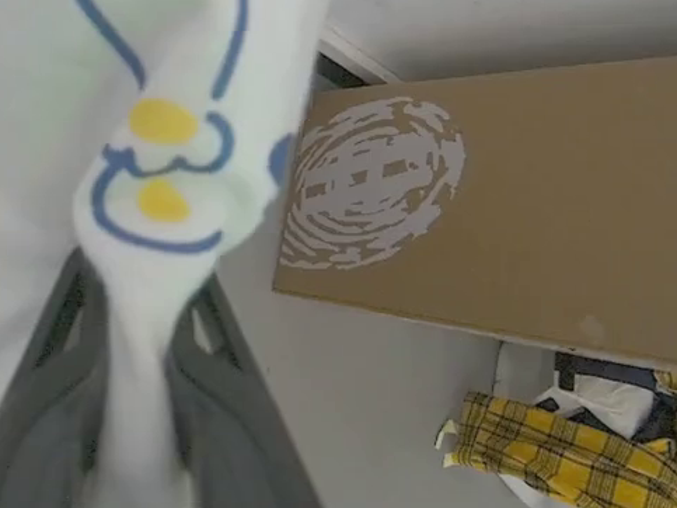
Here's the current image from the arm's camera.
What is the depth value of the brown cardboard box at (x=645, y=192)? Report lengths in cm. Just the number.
62.3

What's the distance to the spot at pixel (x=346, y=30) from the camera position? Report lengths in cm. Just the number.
74.4

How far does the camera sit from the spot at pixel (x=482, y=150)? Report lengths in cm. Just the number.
69.8

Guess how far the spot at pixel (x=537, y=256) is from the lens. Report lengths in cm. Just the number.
65.6

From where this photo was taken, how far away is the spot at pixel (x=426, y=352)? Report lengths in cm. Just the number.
105.3

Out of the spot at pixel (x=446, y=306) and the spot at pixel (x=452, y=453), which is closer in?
spot at pixel (x=446, y=306)

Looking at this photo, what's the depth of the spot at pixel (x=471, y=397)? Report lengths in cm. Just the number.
111.9

